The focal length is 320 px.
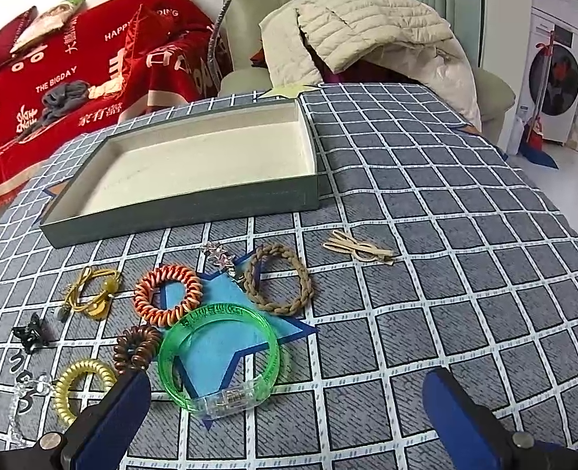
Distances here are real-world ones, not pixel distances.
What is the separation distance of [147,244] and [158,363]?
13.5 centimetres

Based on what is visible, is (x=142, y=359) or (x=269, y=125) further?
(x=269, y=125)

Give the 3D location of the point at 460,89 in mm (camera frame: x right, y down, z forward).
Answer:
(464, -415, 730)

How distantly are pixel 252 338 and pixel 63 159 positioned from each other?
1.790ft

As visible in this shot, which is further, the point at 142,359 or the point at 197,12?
the point at 197,12

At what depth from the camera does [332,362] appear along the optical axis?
0.177 m

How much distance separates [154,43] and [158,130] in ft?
3.201

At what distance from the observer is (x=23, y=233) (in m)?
0.328

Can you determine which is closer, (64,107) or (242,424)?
(242,424)

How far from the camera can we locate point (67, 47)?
4.086ft

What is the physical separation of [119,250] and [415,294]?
0.256m

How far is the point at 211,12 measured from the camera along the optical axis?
1.411 meters

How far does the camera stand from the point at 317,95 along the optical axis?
52.2 centimetres

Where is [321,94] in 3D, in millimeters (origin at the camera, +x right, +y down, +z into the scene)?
(56, -248, 525)

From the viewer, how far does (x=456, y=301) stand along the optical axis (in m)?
0.199

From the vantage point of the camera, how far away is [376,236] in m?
0.252

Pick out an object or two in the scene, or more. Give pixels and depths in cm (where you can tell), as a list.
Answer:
- tray (189, 168): 36.2 cm
- green bangle (218, 357)
- braided ring (278, 279)

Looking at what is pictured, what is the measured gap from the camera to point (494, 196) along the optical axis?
28.5cm
